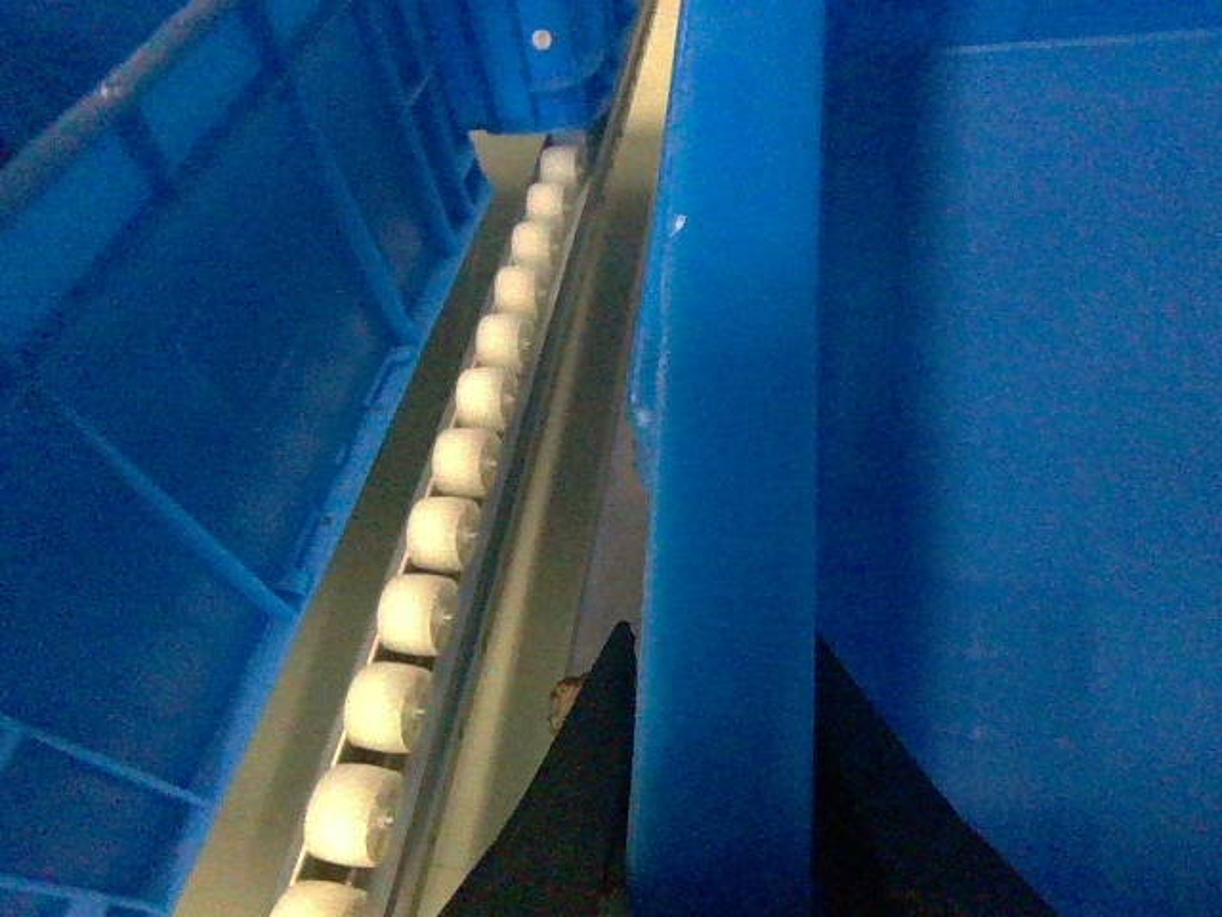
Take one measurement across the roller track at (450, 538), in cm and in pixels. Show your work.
Real span ~ 4.0 cm
Opposite edges: (406, 523), (494, 553)
Span in the image = sqrt((494 - 406)**2 + (553 - 523)**2) = 93 px
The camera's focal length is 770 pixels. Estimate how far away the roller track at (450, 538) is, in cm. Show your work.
Depth = focal length * real span / span in the image = 770 * 4.0 / 93 = 33.1 cm
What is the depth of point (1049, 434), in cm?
22.9
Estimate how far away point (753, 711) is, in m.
0.072
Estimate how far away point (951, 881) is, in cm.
6.3
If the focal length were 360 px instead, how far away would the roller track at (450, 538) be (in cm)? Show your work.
Depth = focal length * real span / span in the image = 360 * 4.0 / 93 = 15.5 cm
